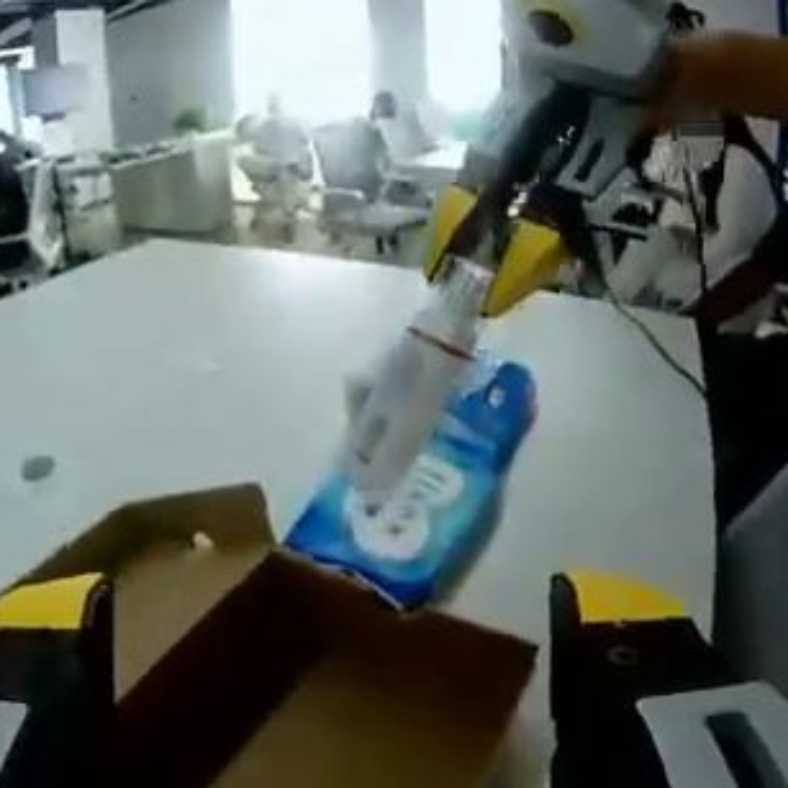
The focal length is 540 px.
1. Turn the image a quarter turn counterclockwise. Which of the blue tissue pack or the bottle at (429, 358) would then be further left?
The bottle.
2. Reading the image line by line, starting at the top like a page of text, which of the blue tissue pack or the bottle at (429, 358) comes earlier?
The bottle.
